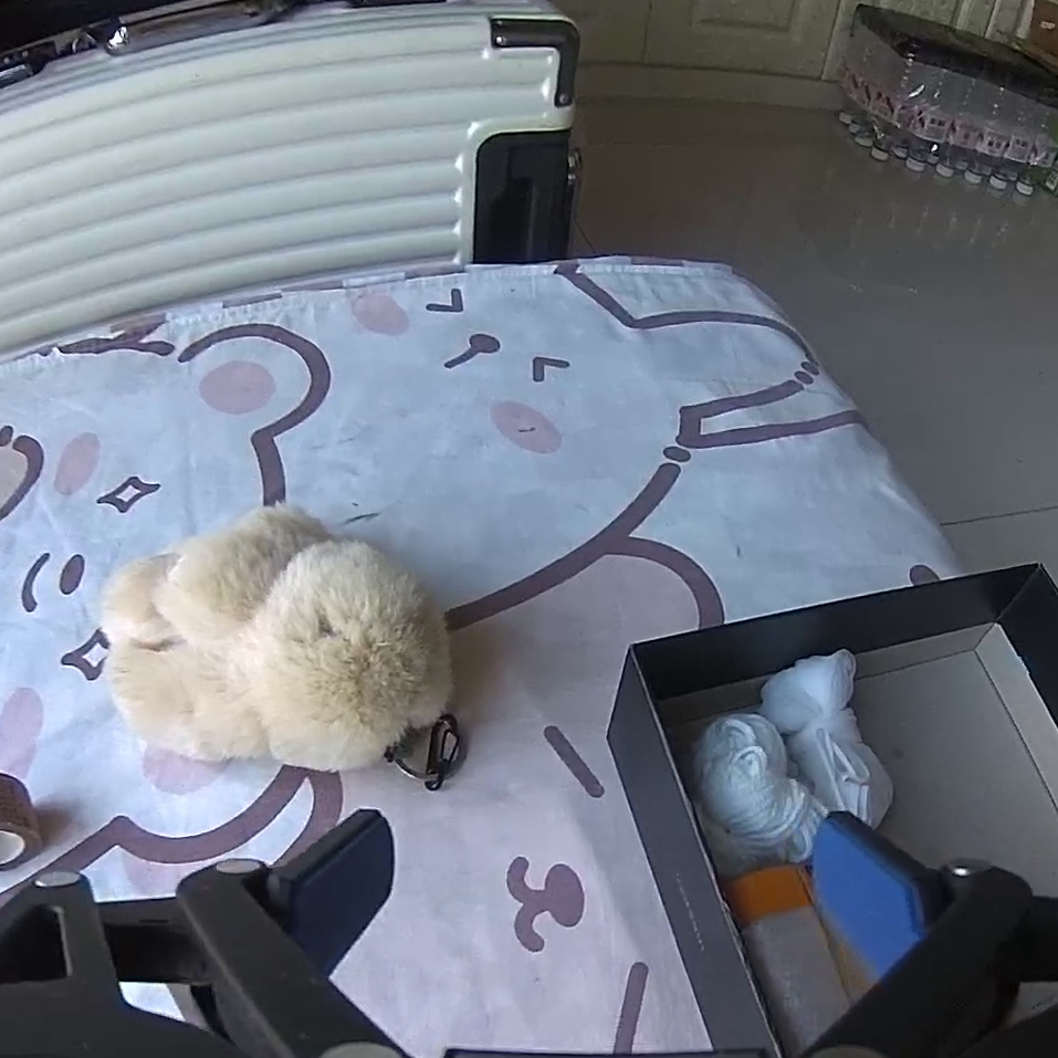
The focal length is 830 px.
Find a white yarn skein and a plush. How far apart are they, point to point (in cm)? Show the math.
White yarn skein: pixel (744, 786), depth ≈ 27.1 cm
Plush: pixel (276, 637), depth ≈ 26.6 cm
Difference in the image plane ≈ 16.5 cm
Depth difference = 27.1 − 26.6 = 0.5 cm
Total distance = √(difference in the image plane² + depth difference²) = √(16.5² + 0.5²) = 16.5 cm
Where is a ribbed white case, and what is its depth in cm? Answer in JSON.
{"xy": [314, 143], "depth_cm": 40.2}
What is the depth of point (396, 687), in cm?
27.5
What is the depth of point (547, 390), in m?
0.45
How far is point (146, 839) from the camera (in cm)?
28.5
